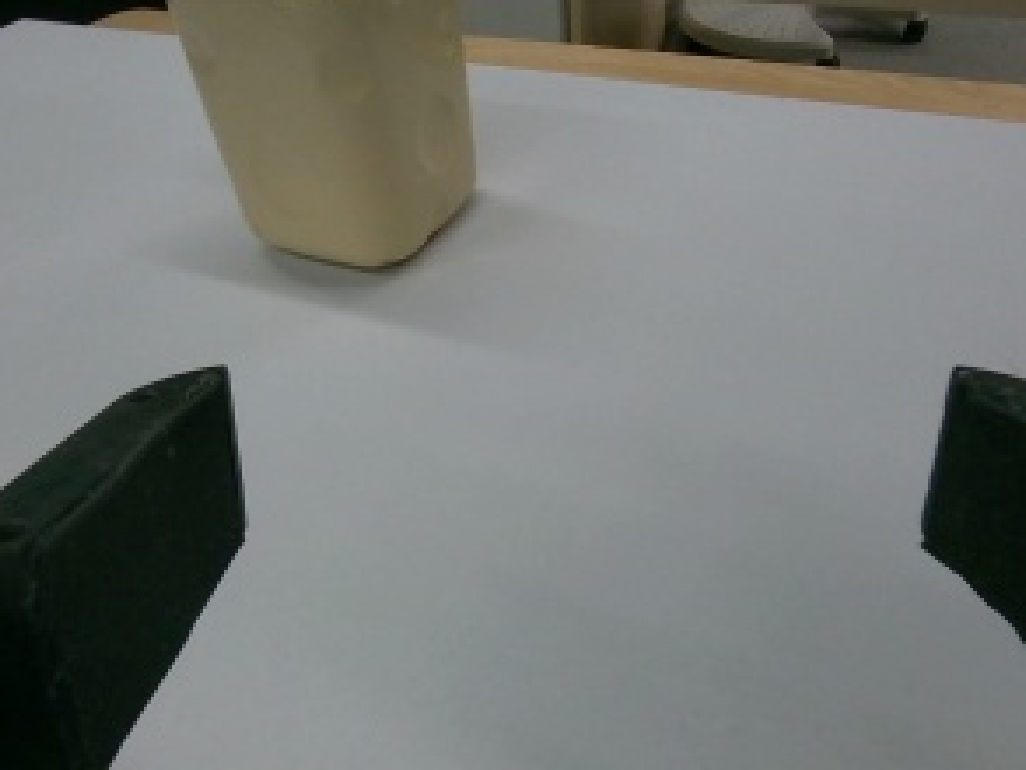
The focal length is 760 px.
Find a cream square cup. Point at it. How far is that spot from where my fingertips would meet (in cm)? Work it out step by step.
Where the fingertips would meet: at (573, 393), depth ≈ 11.2 cm
Cream square cup: at (327, 64), depth ≈ 24.1 cm
Forward = object depth - fingertip depth = 24.1 - 11.2 = 12.9 cm
Right of the fingertips ≈ -6.8 cm
Down from the fingertips ≈ -9.7 cm
Total distance = sqrt(forward^2 + right^2 + down^2) = sqrt(12.9^2 + (-6.8)^2 + (-9.7)^2) = 17.5 cm
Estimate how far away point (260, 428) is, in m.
0.245
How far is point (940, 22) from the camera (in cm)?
197.0
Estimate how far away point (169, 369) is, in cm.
27.2
